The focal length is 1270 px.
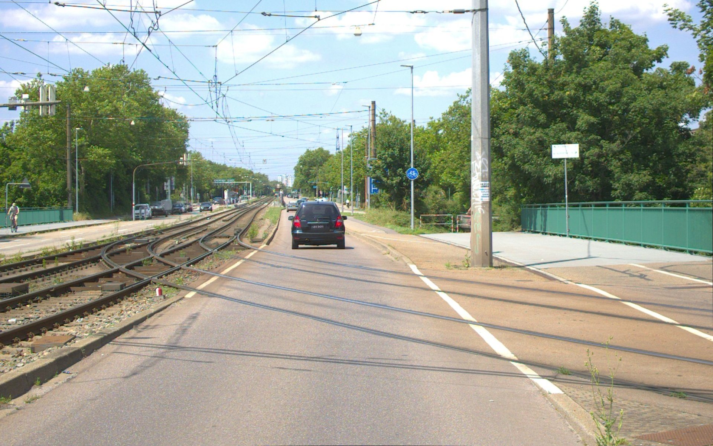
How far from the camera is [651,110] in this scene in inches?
2062

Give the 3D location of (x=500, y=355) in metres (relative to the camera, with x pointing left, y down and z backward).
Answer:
(-1.48, 1.38, -12.91)

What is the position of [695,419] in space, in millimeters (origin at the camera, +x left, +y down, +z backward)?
(-2419, 1416, -9012)

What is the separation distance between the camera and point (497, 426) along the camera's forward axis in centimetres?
868

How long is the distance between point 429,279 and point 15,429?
16221 mm

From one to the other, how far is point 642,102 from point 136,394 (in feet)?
148

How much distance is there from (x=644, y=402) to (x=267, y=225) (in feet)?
150

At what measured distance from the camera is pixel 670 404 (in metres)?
9.83

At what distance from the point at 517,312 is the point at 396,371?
6.02 metres

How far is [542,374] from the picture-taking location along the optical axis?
37.4 ft

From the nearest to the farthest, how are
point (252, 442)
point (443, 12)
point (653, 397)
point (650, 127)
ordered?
point (252, 442) → point (653, 397) → point (443, 12) → point (650, 127)

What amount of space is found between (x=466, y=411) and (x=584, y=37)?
1850 inches

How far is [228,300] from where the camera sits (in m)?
19.7

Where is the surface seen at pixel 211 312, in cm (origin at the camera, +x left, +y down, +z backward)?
(197, 129, -1748)

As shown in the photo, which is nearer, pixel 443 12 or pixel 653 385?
pixel 653 385

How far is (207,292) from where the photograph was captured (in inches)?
844

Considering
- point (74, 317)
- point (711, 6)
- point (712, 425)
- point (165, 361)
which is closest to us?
point (712, 425)

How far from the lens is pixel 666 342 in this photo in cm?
1380

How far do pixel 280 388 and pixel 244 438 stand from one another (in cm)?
224

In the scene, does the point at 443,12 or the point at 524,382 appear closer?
the point at 524,382

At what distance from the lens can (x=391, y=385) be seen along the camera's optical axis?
35.3 ft

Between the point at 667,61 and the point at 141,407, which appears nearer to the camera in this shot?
the point at 141,407

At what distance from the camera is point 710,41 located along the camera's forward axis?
2647 centimetres
